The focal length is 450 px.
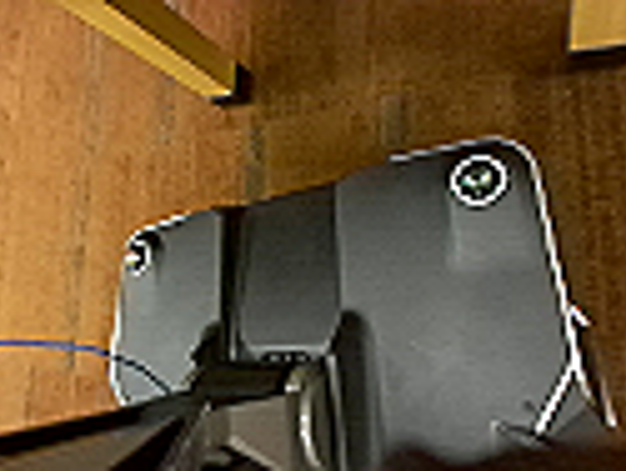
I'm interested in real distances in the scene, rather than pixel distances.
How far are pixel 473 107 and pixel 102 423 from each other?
0.728 metres

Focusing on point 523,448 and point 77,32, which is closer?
point 523,448

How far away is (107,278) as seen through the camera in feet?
3.921

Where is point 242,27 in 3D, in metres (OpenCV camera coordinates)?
(-0.168, -0.496, 1.068)

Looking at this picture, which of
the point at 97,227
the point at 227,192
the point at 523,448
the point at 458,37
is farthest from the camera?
the point at 97,227

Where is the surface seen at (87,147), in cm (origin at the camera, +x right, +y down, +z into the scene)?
(-67.7, -26.4, 131.4)

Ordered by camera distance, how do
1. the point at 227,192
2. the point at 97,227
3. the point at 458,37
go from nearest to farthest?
1. the point at 458,37
2. the point at 227,192
3. the point at 97,227

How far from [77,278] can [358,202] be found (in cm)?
101.9

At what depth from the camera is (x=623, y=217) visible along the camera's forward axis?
68.0 centimetres

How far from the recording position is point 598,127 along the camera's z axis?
0.707 meters

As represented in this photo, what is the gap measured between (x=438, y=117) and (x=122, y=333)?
2.160 feet

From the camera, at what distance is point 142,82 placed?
122.6cm

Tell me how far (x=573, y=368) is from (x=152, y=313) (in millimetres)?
561

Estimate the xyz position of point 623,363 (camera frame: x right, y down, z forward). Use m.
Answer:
(0.427, 0.177, 0.659)

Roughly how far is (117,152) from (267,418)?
105.3 cm

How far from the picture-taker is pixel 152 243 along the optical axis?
736 millimetres

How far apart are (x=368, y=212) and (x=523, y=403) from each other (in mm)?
257

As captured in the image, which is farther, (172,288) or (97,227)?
(97,227)

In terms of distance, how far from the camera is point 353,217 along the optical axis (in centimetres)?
57.0

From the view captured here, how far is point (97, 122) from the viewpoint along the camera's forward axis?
1304 millimetres

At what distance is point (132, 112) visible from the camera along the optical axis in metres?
1.231

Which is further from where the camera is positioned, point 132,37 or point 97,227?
point 97,227

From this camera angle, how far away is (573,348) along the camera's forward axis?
432 millimetres
